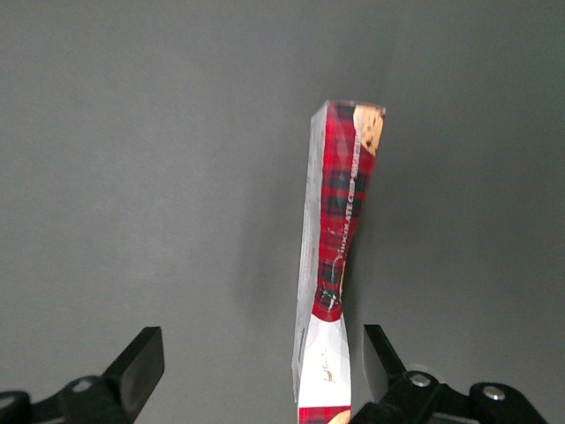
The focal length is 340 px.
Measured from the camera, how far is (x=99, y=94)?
0.284 m

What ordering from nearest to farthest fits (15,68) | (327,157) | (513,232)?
(327,157)
(15,68)
(513,232)

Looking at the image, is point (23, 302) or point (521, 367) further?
point (521, 367)

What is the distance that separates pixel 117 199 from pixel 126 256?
0.052 meters

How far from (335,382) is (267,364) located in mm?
112

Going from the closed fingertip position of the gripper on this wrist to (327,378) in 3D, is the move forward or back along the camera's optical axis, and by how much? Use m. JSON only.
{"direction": "forward", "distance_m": 0.073}

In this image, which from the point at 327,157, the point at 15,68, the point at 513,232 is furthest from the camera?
the point at 513,232

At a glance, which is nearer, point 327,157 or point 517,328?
point 327,157

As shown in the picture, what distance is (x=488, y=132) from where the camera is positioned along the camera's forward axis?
0.319 metres

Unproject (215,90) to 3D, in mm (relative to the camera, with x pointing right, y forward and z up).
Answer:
(-59, 292, 108)

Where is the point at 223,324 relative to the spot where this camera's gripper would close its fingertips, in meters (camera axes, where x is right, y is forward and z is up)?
(-0.046, 0.160, -0.050)

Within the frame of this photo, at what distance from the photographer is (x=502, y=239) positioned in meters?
0.337

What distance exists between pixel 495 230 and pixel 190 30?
33.6 centimetres

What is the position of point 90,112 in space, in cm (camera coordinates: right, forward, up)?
(-16.3, 28.6, 8.7)

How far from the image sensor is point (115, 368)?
115mm

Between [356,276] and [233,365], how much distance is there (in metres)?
0.147

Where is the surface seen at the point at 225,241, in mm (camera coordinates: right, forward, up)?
(-54, 312, -23)

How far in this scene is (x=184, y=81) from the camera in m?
0.288

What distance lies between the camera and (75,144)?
289 mm

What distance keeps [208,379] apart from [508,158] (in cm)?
35.7

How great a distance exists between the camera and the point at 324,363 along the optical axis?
0.773 ft

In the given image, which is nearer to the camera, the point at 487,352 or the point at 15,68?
the point at 15,68

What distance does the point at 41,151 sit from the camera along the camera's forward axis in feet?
0.942

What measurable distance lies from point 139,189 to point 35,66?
126mm

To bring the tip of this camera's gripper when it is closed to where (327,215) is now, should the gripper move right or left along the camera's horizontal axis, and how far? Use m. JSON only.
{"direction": "right", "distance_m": 0.039}

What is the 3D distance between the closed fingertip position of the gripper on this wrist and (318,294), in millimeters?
75

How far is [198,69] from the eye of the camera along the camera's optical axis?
288mm
